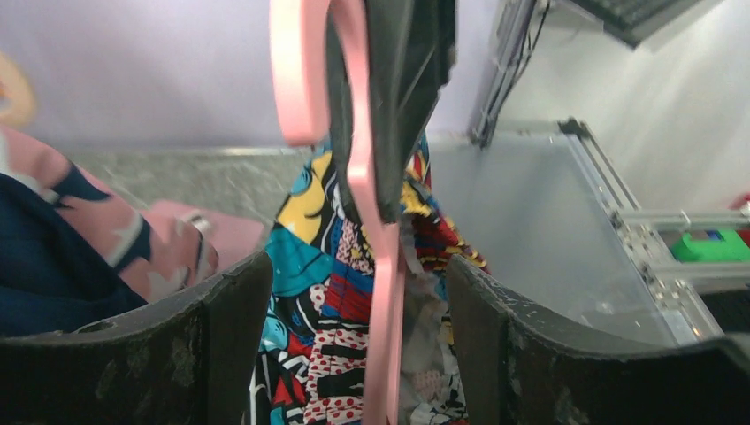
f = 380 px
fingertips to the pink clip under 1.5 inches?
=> no
